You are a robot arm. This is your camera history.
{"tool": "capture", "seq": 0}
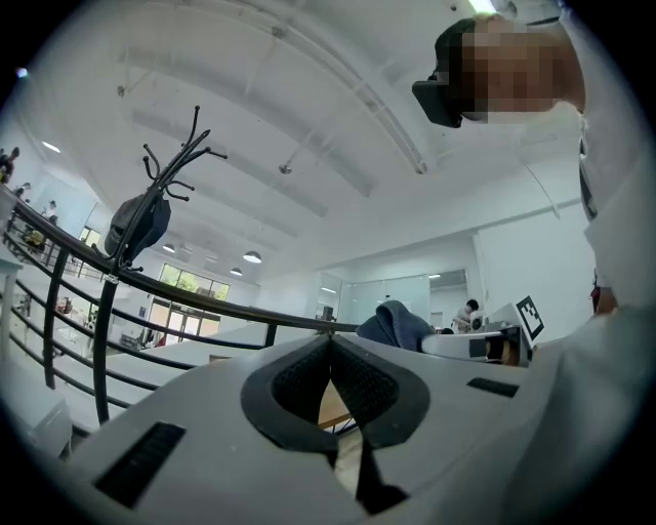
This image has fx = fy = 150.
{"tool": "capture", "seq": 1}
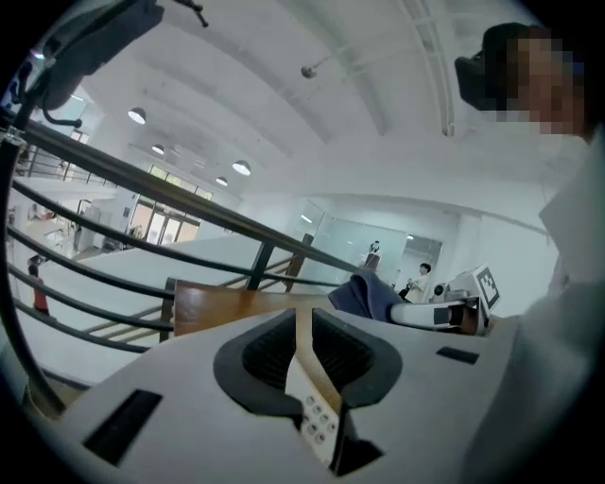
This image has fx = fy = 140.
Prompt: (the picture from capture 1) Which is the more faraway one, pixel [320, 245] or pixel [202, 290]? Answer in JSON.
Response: {"answer": "pixel [320, 245]"}

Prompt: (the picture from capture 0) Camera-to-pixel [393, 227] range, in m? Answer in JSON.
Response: {"answer_m": 3.26}

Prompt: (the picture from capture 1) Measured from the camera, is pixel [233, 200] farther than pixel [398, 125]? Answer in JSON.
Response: {"answer": true}

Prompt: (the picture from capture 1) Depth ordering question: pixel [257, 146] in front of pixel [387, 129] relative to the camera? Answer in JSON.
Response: {"answer": false}

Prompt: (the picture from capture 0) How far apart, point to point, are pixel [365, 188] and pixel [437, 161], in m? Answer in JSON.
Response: {"answer_m": 1.94}

